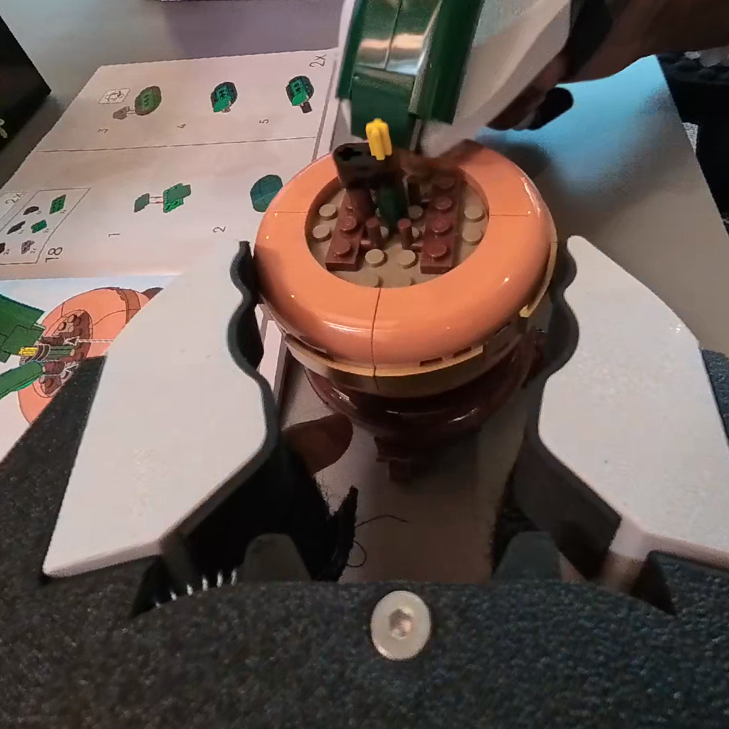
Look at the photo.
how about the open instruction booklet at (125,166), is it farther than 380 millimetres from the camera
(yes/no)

no

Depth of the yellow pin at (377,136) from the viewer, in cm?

11.0 centimetres

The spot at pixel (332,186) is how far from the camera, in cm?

13.7 centimetres

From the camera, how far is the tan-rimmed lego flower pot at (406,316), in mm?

111 millimetres

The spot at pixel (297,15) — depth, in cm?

33.9 centimetres

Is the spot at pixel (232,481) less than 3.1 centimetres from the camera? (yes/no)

no

